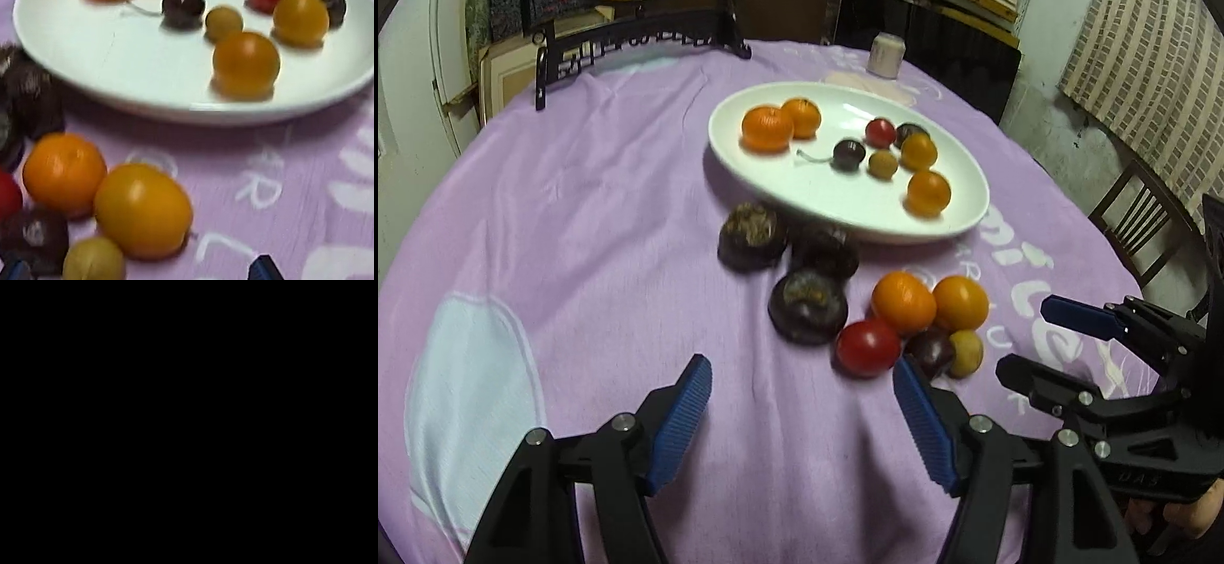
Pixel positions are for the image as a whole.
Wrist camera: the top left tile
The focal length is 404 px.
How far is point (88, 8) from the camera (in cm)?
28.9
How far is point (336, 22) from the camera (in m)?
0.253
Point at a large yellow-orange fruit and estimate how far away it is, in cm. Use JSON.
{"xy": [143, 211], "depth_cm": 15.1}
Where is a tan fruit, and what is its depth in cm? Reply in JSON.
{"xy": [93, 269], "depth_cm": 14.6}
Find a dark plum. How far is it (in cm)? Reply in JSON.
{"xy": [33, 237], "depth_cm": 15.2}
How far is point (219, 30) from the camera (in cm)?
24.1
